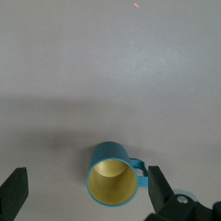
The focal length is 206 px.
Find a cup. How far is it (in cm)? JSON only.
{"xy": [111, 181], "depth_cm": 38.8}
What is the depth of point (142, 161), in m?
0.411
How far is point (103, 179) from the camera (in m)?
0.393
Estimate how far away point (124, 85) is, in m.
0.401
